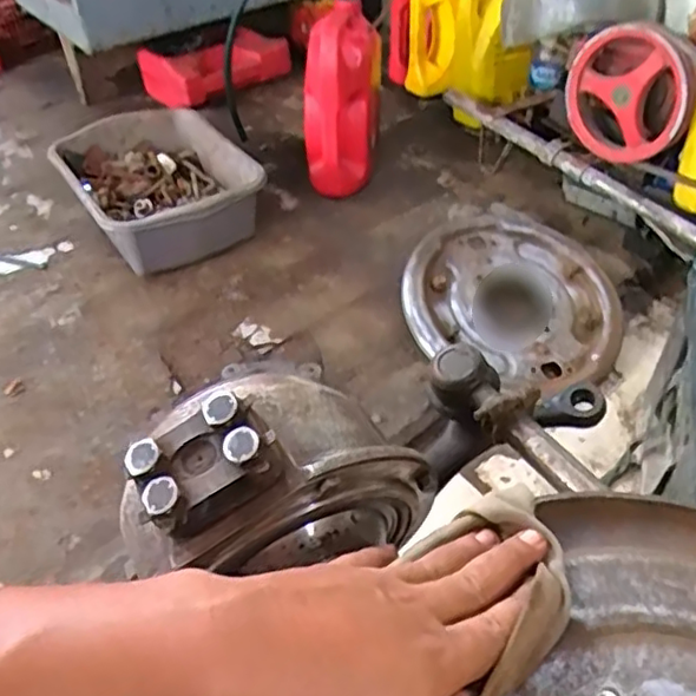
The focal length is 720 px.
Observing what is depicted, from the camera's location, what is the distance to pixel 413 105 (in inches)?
53.02

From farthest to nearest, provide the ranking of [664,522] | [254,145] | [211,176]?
[254,145] > [211,176] > [664,522]

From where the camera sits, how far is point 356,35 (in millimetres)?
1021

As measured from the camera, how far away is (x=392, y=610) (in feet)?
0.92

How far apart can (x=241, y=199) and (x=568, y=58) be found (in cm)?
51.8

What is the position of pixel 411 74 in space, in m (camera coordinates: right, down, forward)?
(0.115, -0.497, 1.304)

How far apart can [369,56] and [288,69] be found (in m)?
0.38

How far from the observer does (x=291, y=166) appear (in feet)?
3.85

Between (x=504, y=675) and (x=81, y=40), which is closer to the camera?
(x=504, y=675)

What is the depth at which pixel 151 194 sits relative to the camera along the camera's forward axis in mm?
1055

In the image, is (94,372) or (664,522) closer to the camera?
(664,522)

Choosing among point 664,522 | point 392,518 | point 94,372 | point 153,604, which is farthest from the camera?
point 94,372

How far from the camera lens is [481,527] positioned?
35.9cm

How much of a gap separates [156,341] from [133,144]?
35.3 centimetres

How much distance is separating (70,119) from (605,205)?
37.28 inches

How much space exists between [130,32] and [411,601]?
1.13 meters

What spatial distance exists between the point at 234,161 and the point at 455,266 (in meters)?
0.36

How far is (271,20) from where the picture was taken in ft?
4.22

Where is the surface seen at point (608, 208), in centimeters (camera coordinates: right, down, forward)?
(40.4, -21.7, 111.3)

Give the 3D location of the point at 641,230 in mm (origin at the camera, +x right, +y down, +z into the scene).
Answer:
(428, -172, 1047)

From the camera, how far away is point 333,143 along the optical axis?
1106 mm

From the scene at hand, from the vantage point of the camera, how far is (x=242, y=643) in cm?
23.8

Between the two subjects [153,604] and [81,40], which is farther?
[81,40]
